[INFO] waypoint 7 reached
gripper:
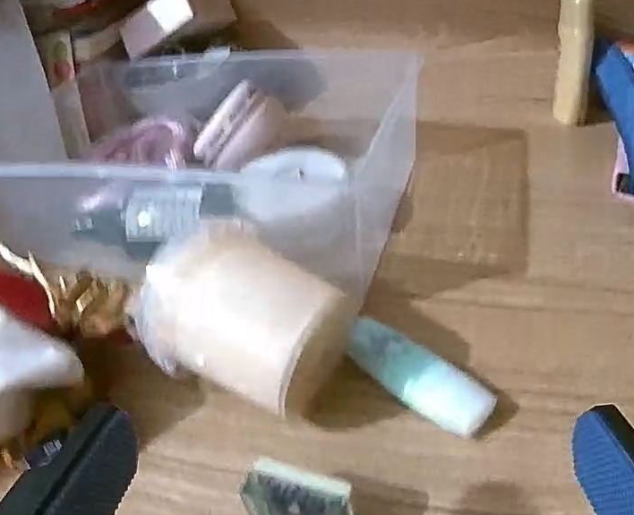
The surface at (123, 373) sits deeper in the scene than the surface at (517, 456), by 0.059 metres.
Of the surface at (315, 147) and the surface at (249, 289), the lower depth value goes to the surface at (249, 289).
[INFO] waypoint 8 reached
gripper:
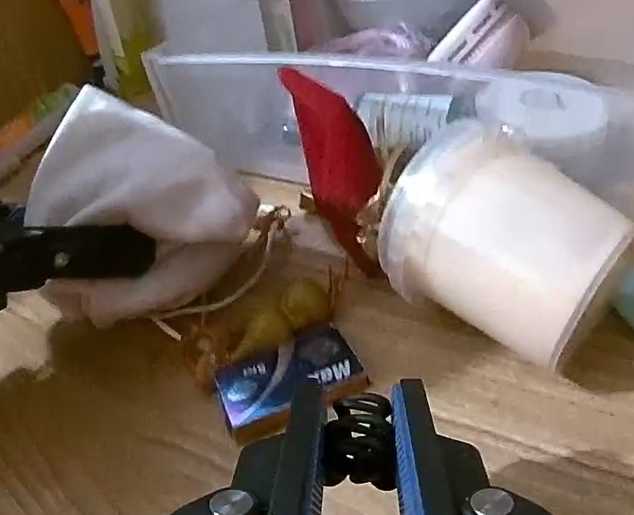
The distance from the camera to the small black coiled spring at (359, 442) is 0.104 metres.
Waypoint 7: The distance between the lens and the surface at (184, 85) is 0.387 metres.
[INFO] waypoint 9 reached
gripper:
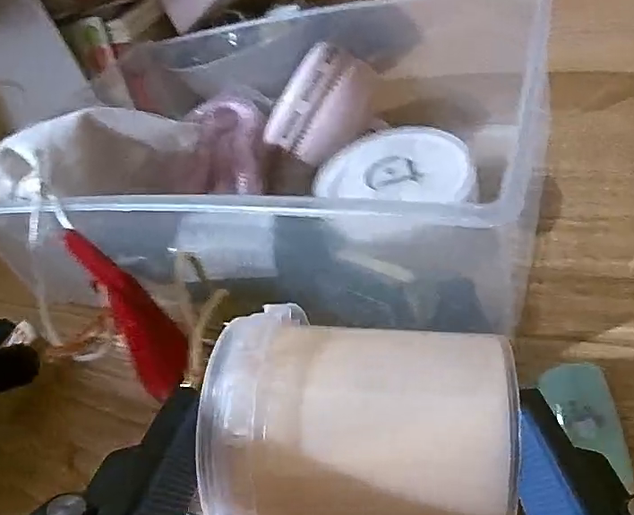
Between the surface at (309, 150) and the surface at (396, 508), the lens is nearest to the surface at (396, 508).
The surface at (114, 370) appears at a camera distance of 0.235 metres.
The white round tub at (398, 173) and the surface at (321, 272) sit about 0.065 metres from each other.
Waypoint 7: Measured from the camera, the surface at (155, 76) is 0.390 metres away.
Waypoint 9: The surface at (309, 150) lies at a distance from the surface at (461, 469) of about 0.180 metres.
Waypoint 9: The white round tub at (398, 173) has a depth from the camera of 0.213 metres.
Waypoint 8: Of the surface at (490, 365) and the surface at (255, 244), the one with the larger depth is the surface at (255, 244).
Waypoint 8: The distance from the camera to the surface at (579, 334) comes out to 0.147 metres.
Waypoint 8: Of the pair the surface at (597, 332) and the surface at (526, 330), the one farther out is the surface at (597, 332).
